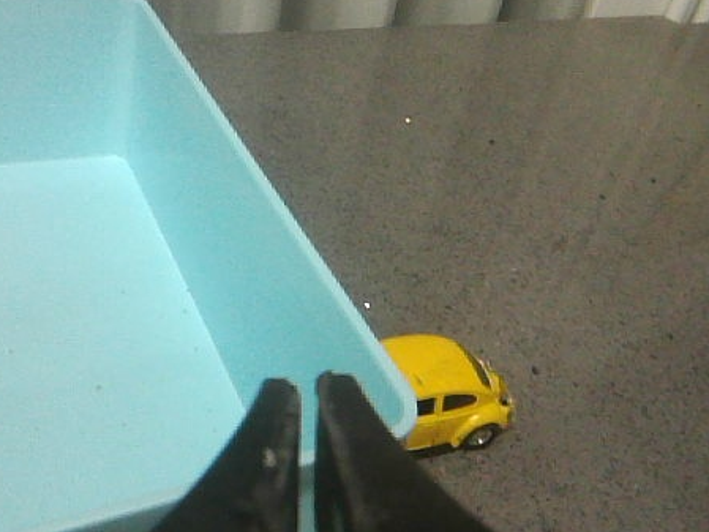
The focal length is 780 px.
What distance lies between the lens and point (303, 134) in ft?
1.78

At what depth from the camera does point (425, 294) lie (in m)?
0.43

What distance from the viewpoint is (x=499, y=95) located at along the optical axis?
0.66 m

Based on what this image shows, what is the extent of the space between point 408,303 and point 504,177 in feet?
0.57

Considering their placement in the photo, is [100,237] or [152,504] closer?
[152,504]

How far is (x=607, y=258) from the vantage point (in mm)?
506

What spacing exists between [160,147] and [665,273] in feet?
1.05

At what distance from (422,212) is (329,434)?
41.1cm

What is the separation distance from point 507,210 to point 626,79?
304mm

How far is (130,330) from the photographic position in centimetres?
35.4

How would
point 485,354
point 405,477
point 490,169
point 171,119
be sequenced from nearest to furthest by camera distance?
point 405,477, point 171,119, point 485,354, point 490,169

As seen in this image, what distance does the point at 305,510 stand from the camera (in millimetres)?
106

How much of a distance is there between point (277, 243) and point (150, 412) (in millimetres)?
95

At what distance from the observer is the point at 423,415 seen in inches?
13.05

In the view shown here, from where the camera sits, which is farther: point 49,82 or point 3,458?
point 49,82

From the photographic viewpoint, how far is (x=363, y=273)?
0.44 meters

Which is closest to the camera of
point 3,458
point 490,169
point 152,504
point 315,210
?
point 152,504

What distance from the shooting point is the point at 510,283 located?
0.46 metres

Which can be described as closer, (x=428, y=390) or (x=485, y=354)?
(x=428, y=390)

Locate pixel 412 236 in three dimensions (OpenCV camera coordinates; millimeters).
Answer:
(35, -18, 476)

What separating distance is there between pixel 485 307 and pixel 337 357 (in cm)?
19.6

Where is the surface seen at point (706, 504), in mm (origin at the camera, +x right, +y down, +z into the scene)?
(157, 107, 365)

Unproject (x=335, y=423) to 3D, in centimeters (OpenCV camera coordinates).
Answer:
(-0.2, 1.9, 9.6)
